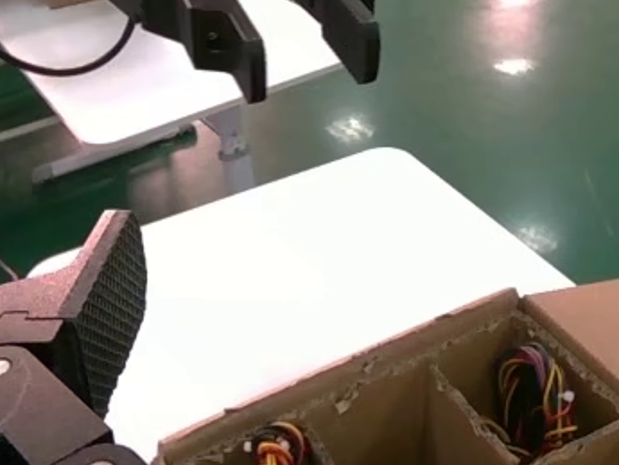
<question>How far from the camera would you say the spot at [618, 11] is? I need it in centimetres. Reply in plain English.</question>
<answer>From the lens, the spot at [618, 11] is about 308.3 cm away.</answer>
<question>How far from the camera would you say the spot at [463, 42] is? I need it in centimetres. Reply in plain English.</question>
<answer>From the lens, the spot at [463, 42] is about 297.1 cm away.</answer>
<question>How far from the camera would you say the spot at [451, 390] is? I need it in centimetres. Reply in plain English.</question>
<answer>From the lens, the spot at [451, 390] is about 48.2 cm away.</answer>
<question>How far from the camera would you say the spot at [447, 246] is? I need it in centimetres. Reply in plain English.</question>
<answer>From the lens, the spot at [447, 246] is about 103.5 cm away.</answer>
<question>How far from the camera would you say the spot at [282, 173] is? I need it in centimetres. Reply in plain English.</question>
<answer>From the lens, the spot at [282, 173] is about 234.9 cm away.</answer>
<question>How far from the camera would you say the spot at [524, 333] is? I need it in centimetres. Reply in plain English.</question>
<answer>From the lens, the spot at [524, 333] is about 52.8 cm away.</answer>
